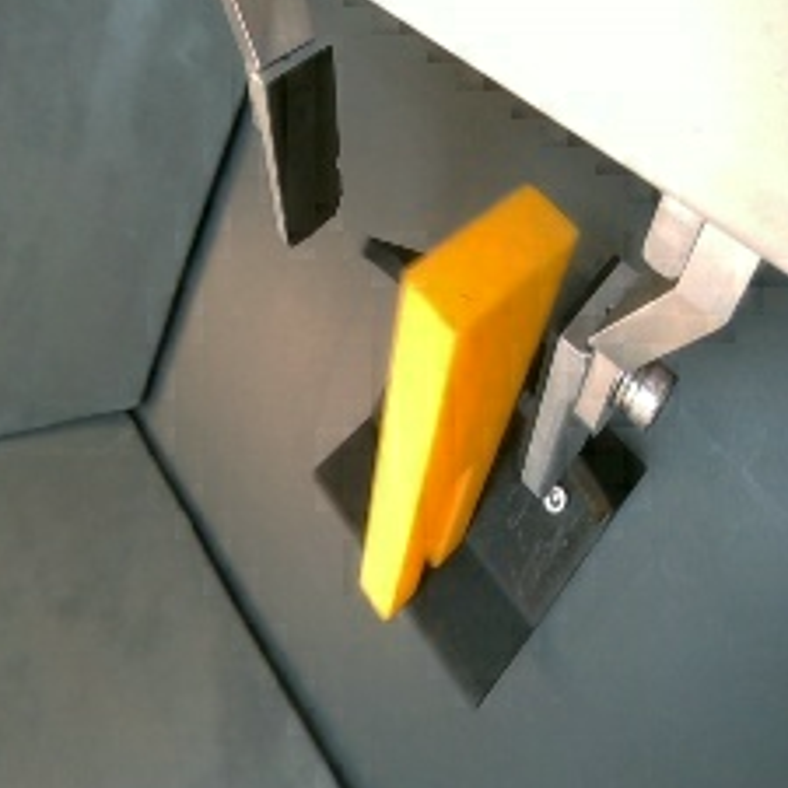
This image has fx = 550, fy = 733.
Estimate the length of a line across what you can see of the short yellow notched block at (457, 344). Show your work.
Physical size ~ 14.9 cm
Edge pixels: (365, 587), (515, 194)
Apparent size = sqrt((515 - 365)**2 + (587 - 194)**2) = 421 px
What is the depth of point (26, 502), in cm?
40.5
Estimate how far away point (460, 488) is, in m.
0.224
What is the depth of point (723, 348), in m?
0.220
